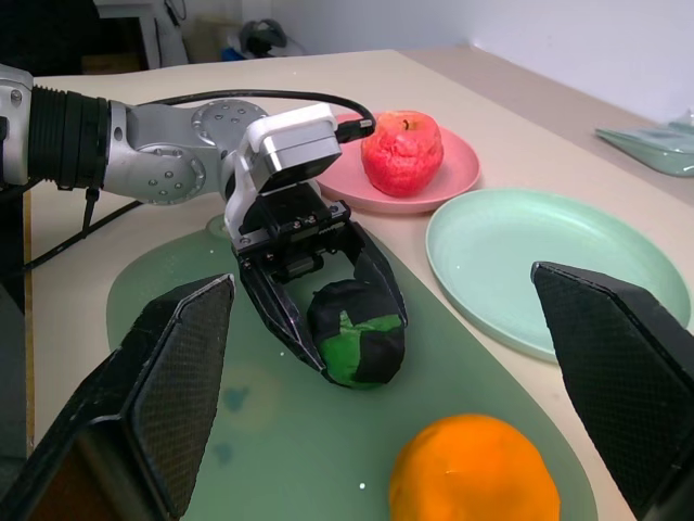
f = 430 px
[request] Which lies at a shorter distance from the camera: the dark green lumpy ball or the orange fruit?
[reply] I'd say the orange fruit.
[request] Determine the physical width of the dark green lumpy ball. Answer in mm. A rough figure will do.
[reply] That'd be about 49 mm.
